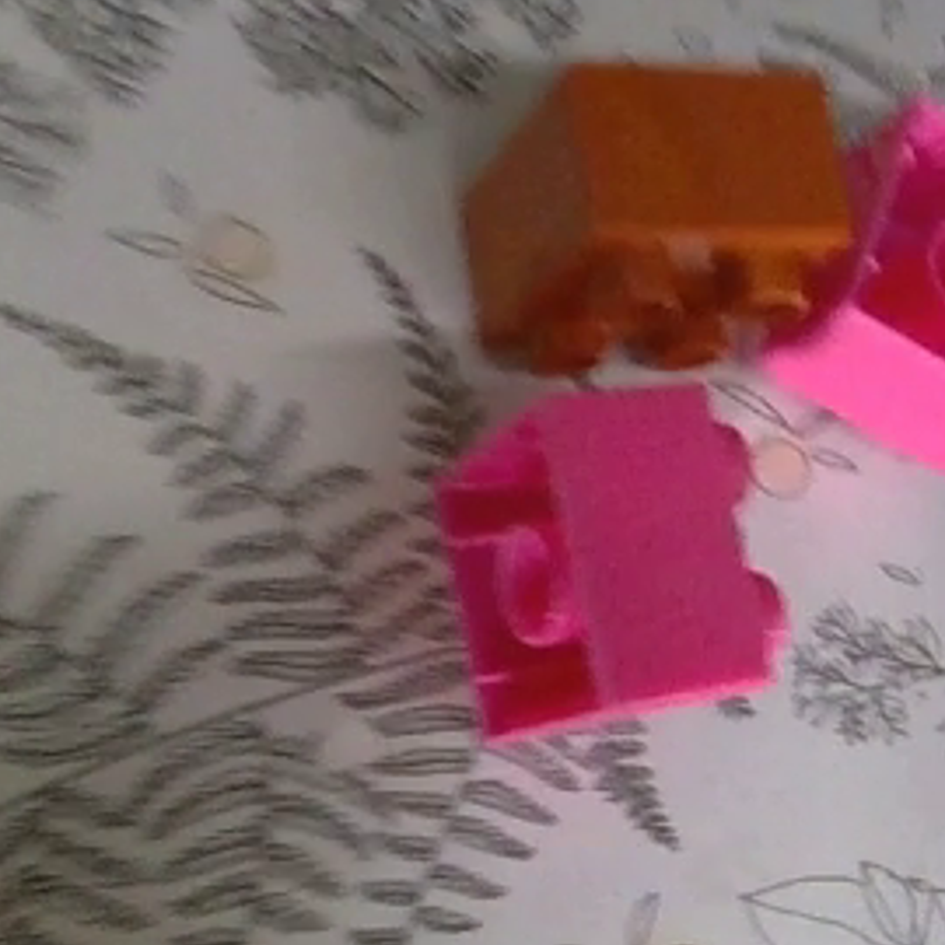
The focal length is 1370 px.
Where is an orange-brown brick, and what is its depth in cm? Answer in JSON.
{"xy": [663, 208], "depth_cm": 13.7}
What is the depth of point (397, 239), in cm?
16.2
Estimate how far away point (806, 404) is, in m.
0.18
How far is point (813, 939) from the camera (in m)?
0.17
